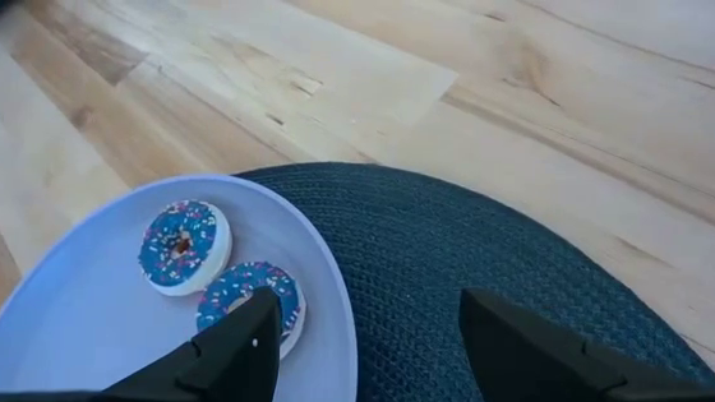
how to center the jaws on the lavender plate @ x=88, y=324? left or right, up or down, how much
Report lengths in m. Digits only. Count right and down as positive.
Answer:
-0.139, 0.067
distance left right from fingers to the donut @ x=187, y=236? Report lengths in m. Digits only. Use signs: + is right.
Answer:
-0.081
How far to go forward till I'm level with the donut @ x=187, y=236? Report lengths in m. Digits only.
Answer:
0.093
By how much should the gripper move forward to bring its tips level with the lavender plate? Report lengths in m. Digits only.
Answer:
0.091
